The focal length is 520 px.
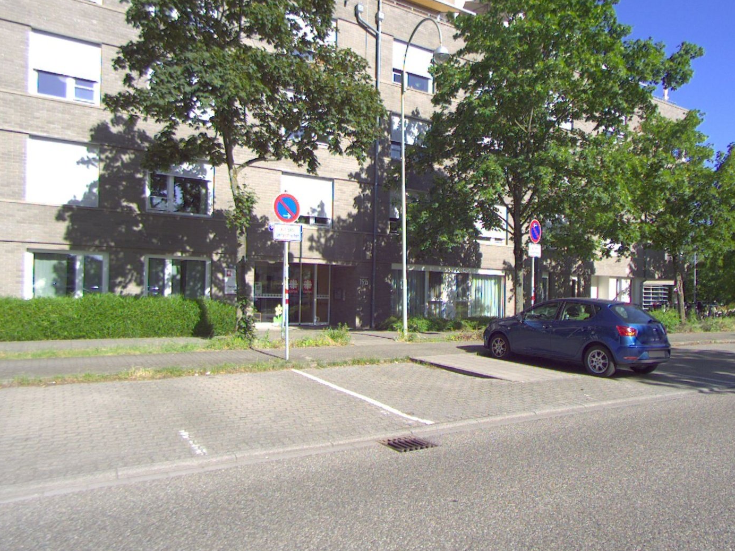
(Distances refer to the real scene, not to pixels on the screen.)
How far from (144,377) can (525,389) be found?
19.4 feet

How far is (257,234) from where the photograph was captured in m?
17.8

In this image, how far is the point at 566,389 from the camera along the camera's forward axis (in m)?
7.98

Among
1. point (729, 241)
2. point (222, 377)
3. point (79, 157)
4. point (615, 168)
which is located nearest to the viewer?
point (222, 377)

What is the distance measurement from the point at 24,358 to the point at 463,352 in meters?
8.43

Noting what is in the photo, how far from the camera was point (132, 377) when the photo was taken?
8.04 m

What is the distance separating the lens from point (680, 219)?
2170 centimetres

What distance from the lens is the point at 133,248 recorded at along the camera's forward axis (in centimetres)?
1586

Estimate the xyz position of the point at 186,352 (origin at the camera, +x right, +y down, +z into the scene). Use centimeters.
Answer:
(-353, 144, 1017)

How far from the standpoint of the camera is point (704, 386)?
352 inches

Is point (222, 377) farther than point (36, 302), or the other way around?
point (36, 302)

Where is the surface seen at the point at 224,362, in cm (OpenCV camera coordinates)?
(-254, 149, 925)

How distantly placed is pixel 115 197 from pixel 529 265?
699 inches

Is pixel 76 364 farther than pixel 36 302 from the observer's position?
No

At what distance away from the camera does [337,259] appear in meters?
19.4

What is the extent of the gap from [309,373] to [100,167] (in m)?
10.5

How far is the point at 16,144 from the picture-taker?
14.4m

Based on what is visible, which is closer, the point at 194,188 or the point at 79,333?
the point at 79,333

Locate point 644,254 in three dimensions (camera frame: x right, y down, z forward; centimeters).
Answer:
(1564, -114, 2958)

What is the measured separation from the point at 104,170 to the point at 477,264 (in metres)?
15.0

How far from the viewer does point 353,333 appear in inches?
567

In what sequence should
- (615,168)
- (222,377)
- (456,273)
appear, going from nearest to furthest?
(222,377) → (615,168) → (456,273)

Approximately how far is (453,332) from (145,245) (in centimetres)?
964
